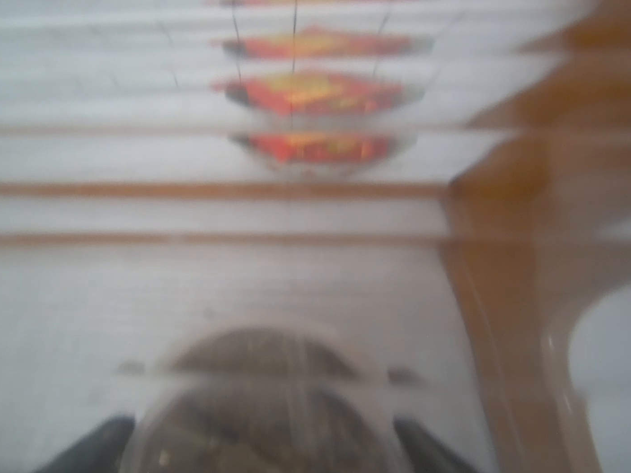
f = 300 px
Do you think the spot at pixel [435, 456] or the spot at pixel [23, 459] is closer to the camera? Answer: The spot at pixel [435, 456].
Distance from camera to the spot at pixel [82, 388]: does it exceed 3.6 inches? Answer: Yes.
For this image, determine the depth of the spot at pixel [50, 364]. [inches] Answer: 5.6 inches.
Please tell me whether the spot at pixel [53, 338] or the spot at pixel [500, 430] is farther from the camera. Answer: The spot at pixel [53, 338].
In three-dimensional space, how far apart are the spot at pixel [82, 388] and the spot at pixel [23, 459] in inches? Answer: 1.4 inches.
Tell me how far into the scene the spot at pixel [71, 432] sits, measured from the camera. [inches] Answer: 5.1 inches.
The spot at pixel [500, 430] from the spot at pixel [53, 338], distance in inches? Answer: 8.5 inches.
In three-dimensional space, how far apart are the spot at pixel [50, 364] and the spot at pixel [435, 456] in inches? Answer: 7.3 inches.
